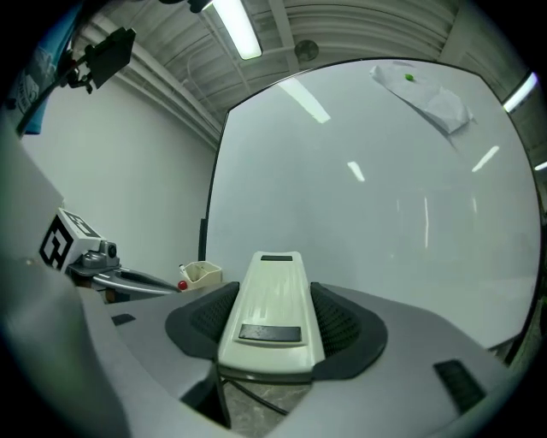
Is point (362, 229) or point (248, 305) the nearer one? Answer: Point (248, 305).
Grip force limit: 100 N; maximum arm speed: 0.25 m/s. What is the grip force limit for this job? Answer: The grip force limit is 100 N.
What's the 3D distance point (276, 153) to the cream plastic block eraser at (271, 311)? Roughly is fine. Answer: ~15 in.
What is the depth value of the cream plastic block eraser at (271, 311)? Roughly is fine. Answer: ~3 in.
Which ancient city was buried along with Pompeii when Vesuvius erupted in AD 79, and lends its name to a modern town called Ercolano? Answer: Herculaneum
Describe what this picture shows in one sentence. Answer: A fisheye view shows a gripper holding a cream plastic block in front of a large whiteboard with a sheet of paper on it, with a cube bearing black-and-white markers off to the left.
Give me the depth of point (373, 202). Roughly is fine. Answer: ~8 in.
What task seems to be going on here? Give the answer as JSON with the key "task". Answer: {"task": "probably wiping a whiteboard"}
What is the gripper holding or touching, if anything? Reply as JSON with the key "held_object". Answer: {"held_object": "cream-coloured plastic block that looks like an eraser"}
